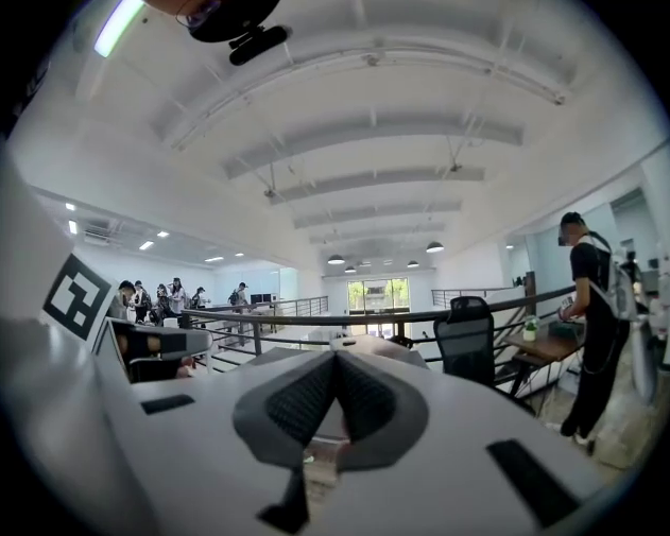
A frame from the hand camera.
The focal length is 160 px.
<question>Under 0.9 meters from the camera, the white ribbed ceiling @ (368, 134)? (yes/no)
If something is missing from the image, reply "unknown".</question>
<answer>No</answer>
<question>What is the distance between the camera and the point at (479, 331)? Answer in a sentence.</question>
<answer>Along the camera's viewing axis, the point at (479, 331) is 0.82 meters out.</answer>
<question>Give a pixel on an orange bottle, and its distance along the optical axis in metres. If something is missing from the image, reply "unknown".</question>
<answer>unknown</answer>
